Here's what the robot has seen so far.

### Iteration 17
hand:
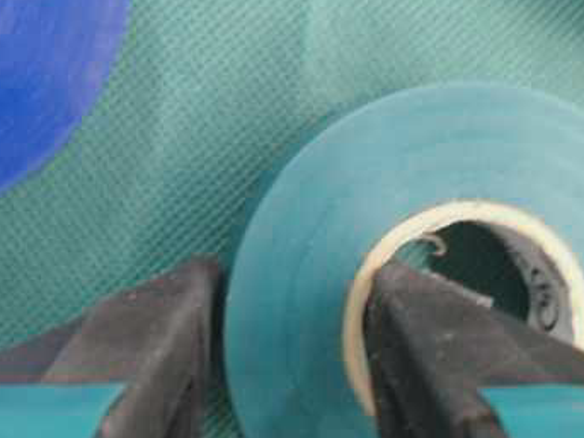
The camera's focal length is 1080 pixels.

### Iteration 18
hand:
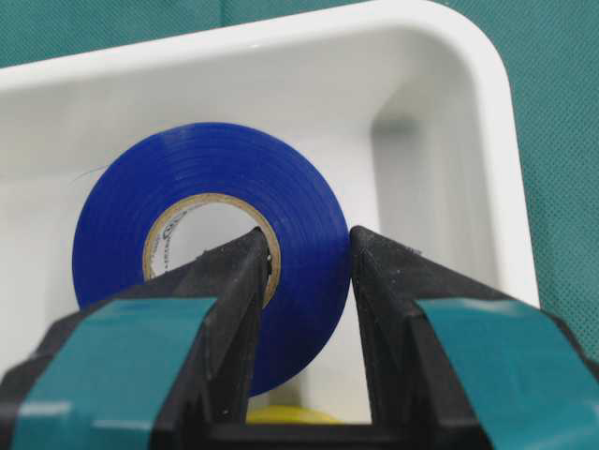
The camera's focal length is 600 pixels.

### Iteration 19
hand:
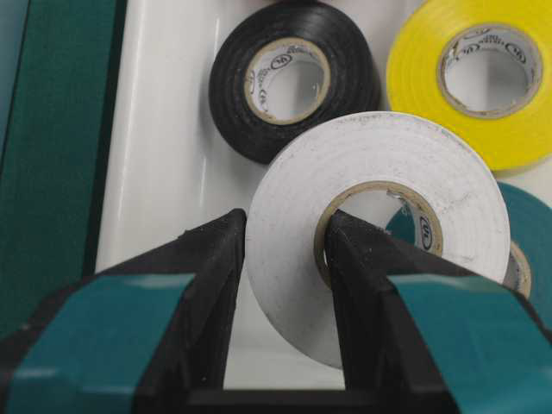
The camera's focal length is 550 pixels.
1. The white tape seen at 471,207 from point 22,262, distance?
9 inches
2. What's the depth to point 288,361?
9 inches
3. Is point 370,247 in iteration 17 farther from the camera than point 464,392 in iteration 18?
yes
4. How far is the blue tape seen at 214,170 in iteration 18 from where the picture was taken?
6 inches
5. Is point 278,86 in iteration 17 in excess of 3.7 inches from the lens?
yes
